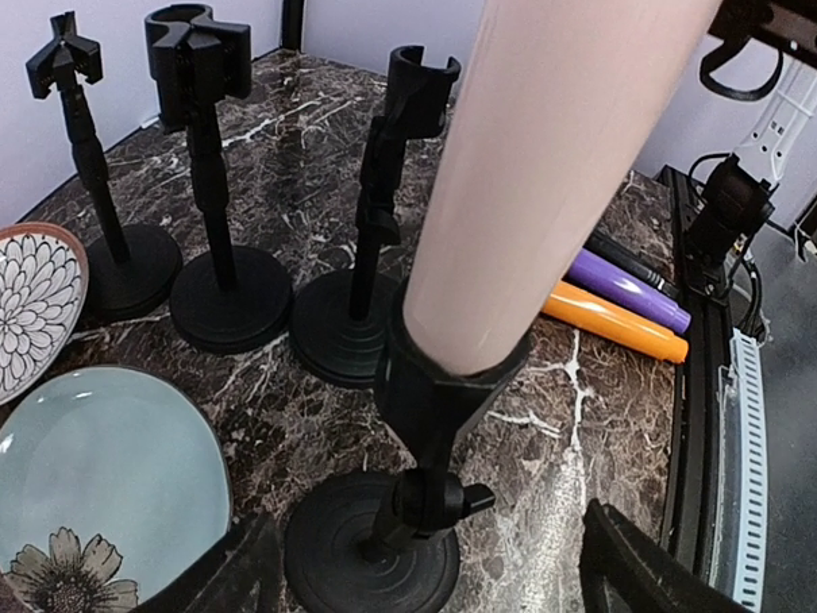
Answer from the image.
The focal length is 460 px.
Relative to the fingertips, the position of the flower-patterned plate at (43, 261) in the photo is higher.
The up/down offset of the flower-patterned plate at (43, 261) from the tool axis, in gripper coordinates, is 1.0 inches down.
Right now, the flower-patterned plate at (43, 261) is 17.7 inches from the gripper tips.
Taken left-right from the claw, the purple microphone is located 6.4 inches to the right.
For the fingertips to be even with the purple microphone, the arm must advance 13.6 inches.
